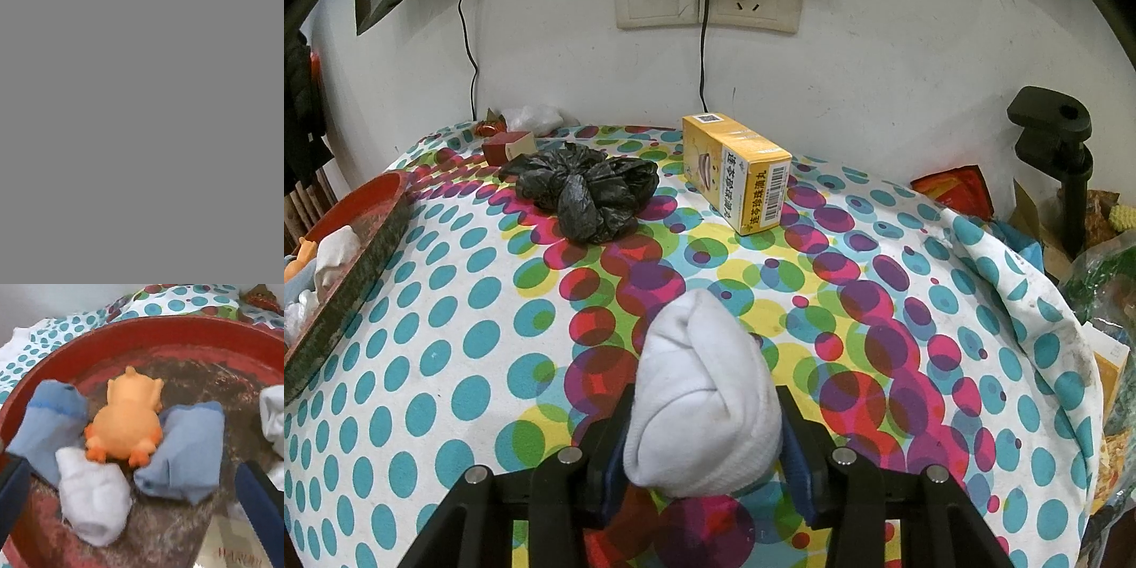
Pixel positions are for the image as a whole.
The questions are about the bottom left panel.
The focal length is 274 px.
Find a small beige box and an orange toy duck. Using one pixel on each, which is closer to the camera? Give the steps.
Small beige box: pixel (232, 565), depth: about 11.1 cm
Orange toy duck: pixel (125, 419), depth: about 19.4 cm
Compare the depths: 11.1 < 19.4
Answer: small beige box
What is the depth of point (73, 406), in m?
0.208
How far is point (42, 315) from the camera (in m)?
0.763
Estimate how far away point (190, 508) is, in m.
0.183
